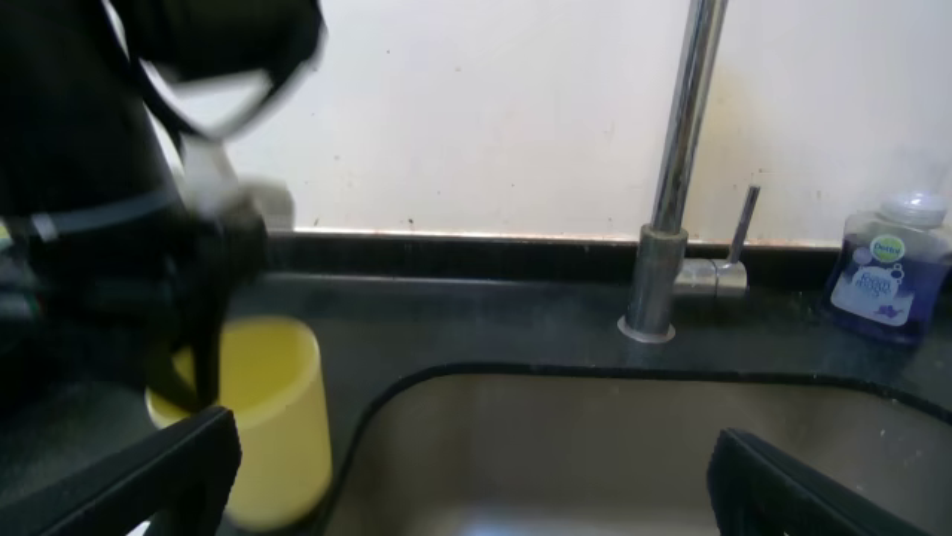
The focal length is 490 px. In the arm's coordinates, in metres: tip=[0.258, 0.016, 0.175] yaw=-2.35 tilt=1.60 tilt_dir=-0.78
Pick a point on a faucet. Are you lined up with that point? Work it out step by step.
Faucet: at (677, 177)
Going straight down, the gripper lands: below the picture
Offset right in the picture ≈ 0.142 m
Offset up in the picture ≈ 0.284 m
Picture right, in the arm's axes = (cos(yaw), sin(yaw)) = (cos(-2.35), sin(-2.35)) = (-0.703, -0.711)
Picture up, in the arm's axes = (-sin(yaw), cos(yaw)) = (0.711, -0.703)
Move = offset right × picture right + offset up × picture up = 0.142 × (-0.703, -0.711) + 0.284 × (0.711, -0.703) = (0.102, -0.301) m
Target = tip + move = (0.258, 0.016) + (0.102, -0.301) = (0.360, -0.285) m
Length of the move = √(0.102² + (-0.301)²) = 0.318 m
Lined up (within 0.02 m)? 0.318 ≥ 0.02, so no
